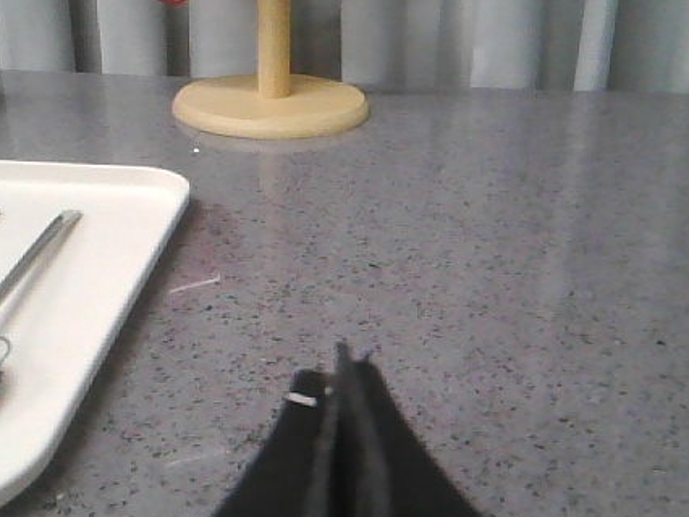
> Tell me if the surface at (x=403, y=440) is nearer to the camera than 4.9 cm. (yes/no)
No.
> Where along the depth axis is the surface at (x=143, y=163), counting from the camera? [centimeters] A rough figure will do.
49 cm.
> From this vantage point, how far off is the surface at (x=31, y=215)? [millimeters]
409 mm.
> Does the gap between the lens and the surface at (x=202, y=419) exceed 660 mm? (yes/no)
No.
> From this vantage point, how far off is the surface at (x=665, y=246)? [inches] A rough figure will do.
16 in.
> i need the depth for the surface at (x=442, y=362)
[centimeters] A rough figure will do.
30 cm.
